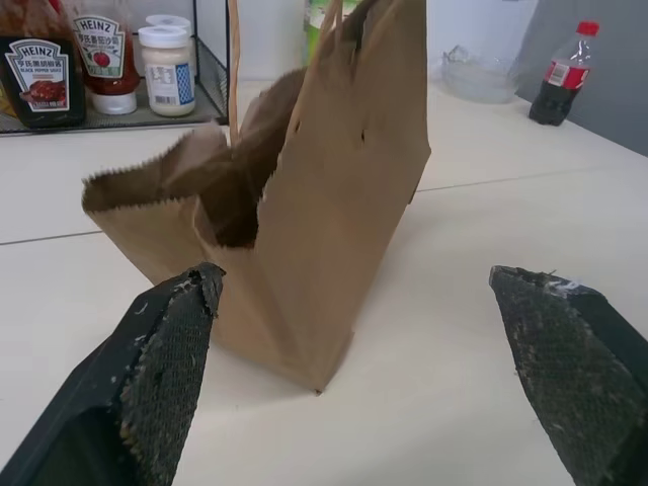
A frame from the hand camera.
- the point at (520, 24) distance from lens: 0.86 m
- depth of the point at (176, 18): 0.56 m
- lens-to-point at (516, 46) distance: 0.89 m
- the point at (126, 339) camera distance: 0.07 m
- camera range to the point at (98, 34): 0.47 m
